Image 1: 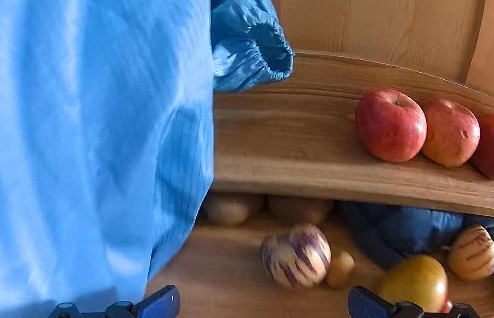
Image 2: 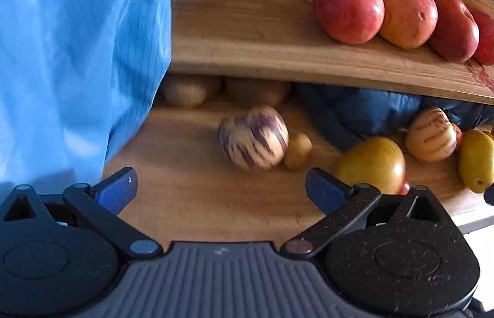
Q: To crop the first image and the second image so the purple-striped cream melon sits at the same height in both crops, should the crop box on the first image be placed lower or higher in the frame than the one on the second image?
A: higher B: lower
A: B
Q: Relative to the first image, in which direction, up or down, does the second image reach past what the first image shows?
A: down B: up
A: A
